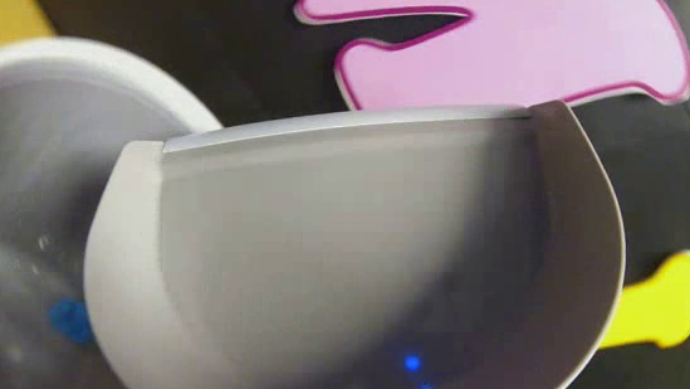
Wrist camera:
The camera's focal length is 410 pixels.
Estimate the camera's range to the empty dustpan seen at (356, 280).
[A] 292 millimetres
[B] 145 millimetres
-> [B]
Estimate how far from the lens point (332, 127) is.
[A] 321 millimetres
[B] 160 millimetres
-> [B]
Point (473, 113): how much farther than point (233, 340)?
-> 22 millimetres.
